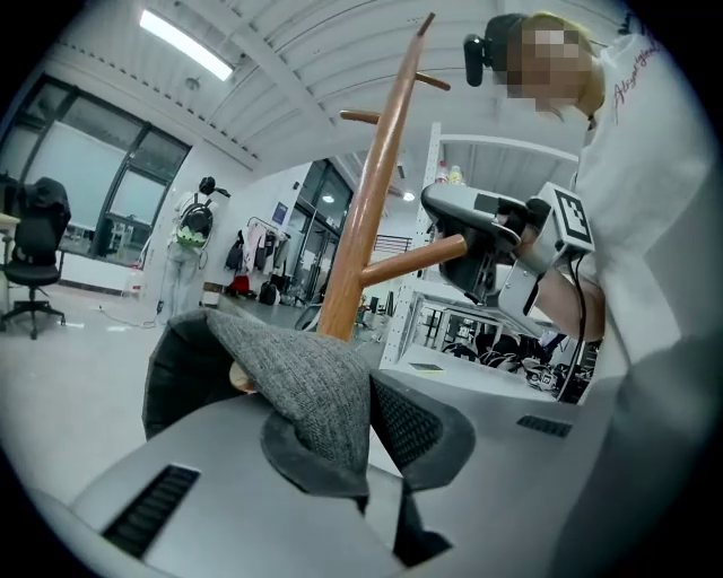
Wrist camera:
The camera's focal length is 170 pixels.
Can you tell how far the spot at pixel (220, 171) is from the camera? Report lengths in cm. 207 cm
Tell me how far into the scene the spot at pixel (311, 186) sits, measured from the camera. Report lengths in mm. 4203 mm
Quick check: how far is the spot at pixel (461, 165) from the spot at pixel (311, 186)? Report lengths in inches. 173 in
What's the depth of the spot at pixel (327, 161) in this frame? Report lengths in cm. 445 cm
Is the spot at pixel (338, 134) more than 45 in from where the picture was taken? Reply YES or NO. YES
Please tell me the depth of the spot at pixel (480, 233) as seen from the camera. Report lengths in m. 0.15 m
